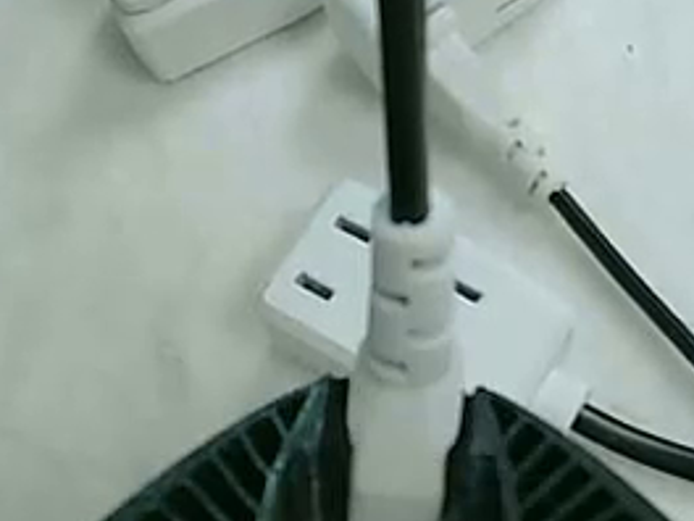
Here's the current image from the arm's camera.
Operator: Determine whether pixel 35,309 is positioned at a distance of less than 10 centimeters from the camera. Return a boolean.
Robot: False
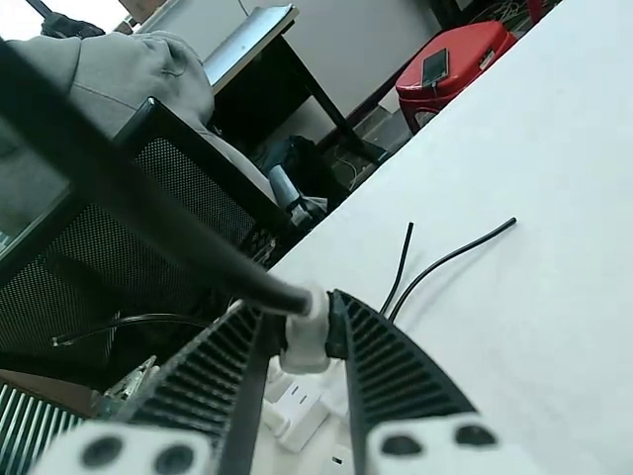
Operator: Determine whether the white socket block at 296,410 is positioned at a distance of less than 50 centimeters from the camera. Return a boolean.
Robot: True
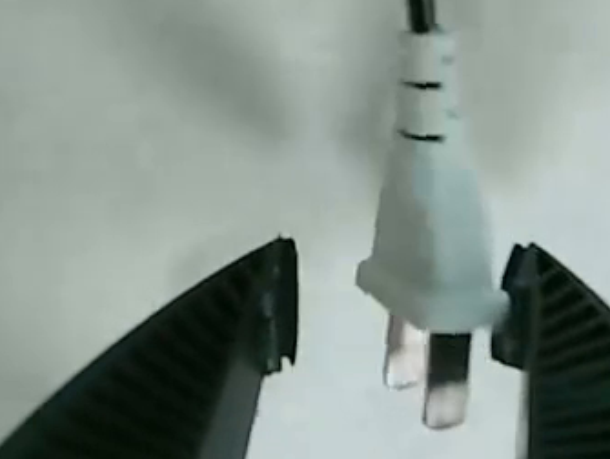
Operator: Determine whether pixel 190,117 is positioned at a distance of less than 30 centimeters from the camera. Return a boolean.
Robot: True
